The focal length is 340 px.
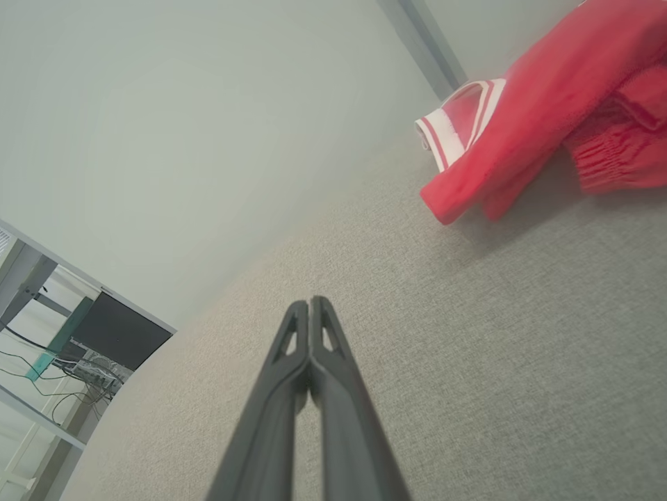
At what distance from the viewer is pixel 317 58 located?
2.294 ft

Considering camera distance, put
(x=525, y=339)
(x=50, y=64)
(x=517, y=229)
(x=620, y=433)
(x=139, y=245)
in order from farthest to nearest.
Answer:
1. (x=139, y=245)
2. (x=50, y=64)
3. (x=517, y=229)
4. (x=525, y=339)
5. (x=620, y=433)

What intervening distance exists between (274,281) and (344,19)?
0.537 m

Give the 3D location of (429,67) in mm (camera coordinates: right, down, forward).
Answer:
(188, -361, 718)

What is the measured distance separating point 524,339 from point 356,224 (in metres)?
0.214

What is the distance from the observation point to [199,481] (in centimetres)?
27.5

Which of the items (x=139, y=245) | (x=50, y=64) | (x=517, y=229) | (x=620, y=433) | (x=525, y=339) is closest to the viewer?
(x=620, y=433)

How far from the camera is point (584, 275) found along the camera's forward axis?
0.605ft

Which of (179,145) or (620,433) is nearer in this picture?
(620,433)

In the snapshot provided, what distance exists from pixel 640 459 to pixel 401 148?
364 mm

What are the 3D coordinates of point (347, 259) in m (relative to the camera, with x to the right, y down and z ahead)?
(0.013, 0.009, 0.331)

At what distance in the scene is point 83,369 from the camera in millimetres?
1372

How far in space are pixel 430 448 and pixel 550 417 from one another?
0.196 feet

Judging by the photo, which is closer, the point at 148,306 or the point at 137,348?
the point at 148,306

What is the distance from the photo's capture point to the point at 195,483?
281 millimetres

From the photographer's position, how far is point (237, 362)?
0.357 meters

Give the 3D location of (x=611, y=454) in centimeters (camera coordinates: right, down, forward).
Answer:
(11.2, 8.2, 13.5)

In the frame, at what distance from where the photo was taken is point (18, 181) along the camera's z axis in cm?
75.4

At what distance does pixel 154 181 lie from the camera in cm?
79.4

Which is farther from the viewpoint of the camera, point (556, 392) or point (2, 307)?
point (2, 307)

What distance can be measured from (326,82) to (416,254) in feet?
1.870

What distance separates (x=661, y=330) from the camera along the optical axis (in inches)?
5.89

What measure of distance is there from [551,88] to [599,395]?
0.499 feet
